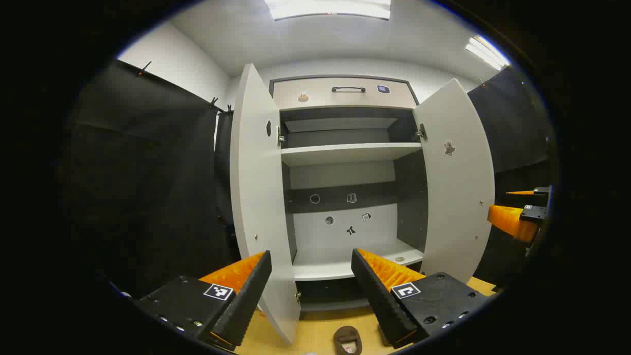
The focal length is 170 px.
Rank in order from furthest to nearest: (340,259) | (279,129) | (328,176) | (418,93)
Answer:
(418,93), (328,176), (340,259), (279,129)

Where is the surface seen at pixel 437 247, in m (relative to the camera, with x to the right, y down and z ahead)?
(0.372, 0.239, 0.352)

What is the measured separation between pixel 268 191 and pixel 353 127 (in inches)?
20.86

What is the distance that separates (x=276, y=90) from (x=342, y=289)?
93.6 cm

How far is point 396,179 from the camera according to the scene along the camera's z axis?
682 millimetres

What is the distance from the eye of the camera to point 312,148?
0.446 meters

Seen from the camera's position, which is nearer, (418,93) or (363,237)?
(363,237)

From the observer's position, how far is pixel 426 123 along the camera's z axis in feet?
1.302

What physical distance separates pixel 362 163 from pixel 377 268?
0.645 meters

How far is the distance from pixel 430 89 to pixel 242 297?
2.952m

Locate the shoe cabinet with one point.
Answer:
[342, 163]

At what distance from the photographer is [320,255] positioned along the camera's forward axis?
61.5 cm

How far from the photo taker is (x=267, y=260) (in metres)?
0.136

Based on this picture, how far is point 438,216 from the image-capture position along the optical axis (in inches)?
14.74

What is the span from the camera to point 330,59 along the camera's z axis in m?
1.780

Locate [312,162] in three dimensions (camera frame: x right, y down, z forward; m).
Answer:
(-0.012, -0.064, 0.629)

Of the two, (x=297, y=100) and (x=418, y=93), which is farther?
(x=418, y=93)

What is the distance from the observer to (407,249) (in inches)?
21.06
